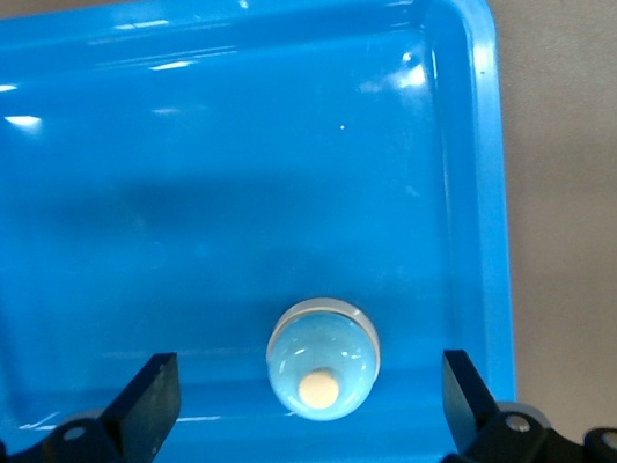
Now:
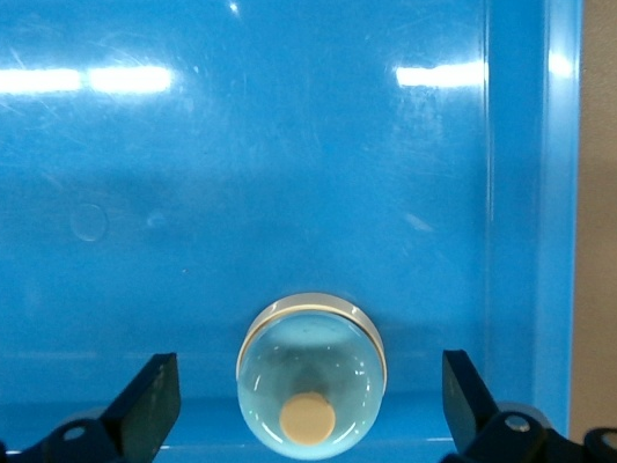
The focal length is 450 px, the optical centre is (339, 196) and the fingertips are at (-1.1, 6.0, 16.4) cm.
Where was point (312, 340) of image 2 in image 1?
[320, 333]
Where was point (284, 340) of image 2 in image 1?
[300, 335]
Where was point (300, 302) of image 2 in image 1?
[311, 305]
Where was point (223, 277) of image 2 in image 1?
[255, 279]
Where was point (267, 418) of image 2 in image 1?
[290, 391]
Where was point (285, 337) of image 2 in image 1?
[301, 332]
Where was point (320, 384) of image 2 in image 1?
[327, 365]
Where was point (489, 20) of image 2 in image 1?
[435, 61]
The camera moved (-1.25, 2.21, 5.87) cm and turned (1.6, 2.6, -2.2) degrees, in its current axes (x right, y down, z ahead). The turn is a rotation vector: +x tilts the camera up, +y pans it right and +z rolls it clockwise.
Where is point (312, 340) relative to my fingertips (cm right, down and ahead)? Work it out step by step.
Match in image 1: (320, 333)
Lens distortion: small
Corrected for the turn = (320, 333) rotated by (-1.6, -2.6, 2.2) degrees = (294, 346)
Disparity in x = 294 − 312 = -18 px
Pixels from centre = 294 − 339 = -45 px
Depth = (focal length × move right − pixels from centre × move ahead) / disparity = (450 × (-1.25) − (-45) × 5.87) / (-18) = (-562.5 − (-264.15)) / (-18) = -298.35 / (-18) = 16.6 cm
Right of the camera = (x − centre x) × depth / focal length = (312 − 339) × 16.6 / 450 = -1.0 cm
Down from the camera = (y − centre y) × depth / focal length = (340 − 196) × 16.6 / 450 = 5.3 cm
Offset = (right, down, depth) − fingertips = (-1.0, 5.3, 16.6) − (-1.1, 6.0, 16.4) = (0.1, -0.7, 0.2) cm
Would the fingertips close on that exact spot? yes
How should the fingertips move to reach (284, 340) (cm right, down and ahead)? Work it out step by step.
Match in image 1: (300, 335)
Lens distortion: small, but the parallax is too slight for a reliable depth
Depth ≈ 17.5 cm
Right of the camera = (x − centre x) × depth / focal length = (284 − 339) × 17.5 / 450 = -2.1 cm
Down from the camera = (y − centre y) × depth / focal length = (340 − 196) × 17.5 / 450 = 5.6 cm
Offset = (right, down, depth) − fingertips = (-2.1, 5.6, 17.5) − (-1.1, 6.0, 16.4) = (-1.0, -0.4, 1.1) cm
Would the fingertips close on that exact spot? maybe
